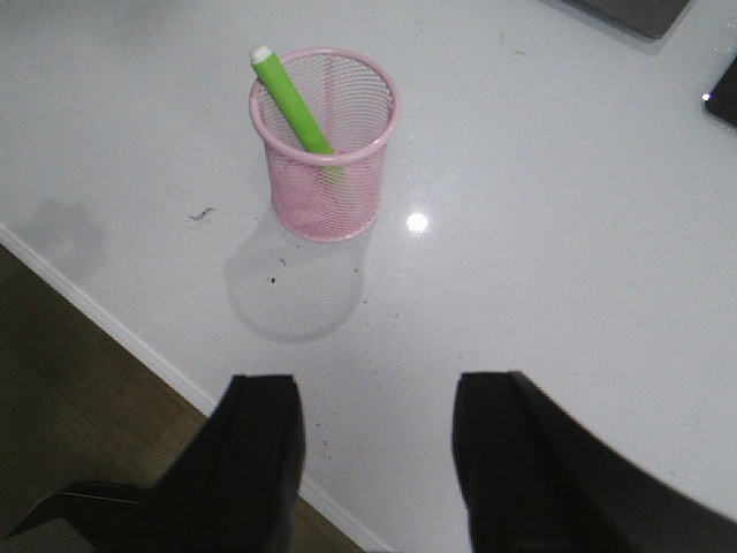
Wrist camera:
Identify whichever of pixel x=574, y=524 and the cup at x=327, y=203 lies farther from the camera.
cup at x=327, y=203

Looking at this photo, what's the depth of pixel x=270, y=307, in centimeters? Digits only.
38.0

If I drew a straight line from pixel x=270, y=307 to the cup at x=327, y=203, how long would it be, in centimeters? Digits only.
8.0

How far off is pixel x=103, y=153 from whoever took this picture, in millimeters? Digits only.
431

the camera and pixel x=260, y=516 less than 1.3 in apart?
No

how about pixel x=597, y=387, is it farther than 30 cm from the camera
Yes

